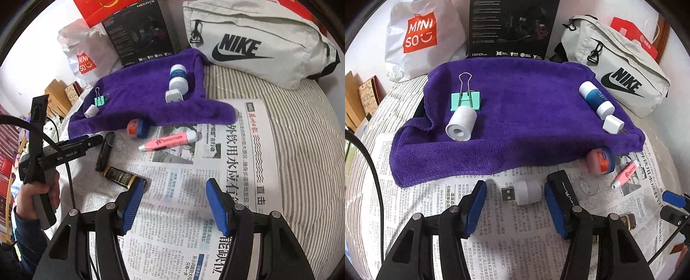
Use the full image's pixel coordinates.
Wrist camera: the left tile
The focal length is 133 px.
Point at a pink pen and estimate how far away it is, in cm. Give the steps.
Position in the image: (168, 141)
Edges: (138, 148), (201, 134)
Size in the image = sqrt((201 - 138)^2 + (148 - 134)^2) = 65 px
Real size ≈ 9.7 cm
Depth = focal length * real size / size in the image = 133 * 9.7 / 65 = 19.8 cm
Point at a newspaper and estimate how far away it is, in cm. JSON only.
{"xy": [194, 215], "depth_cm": 13.4}
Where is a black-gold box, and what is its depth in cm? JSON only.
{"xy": [121, 178], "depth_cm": 17.6}
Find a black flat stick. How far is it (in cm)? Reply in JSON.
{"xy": [106, 152], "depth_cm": 21.2}
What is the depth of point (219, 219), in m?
0.075
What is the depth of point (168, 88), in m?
0.267
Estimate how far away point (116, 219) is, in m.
0.067
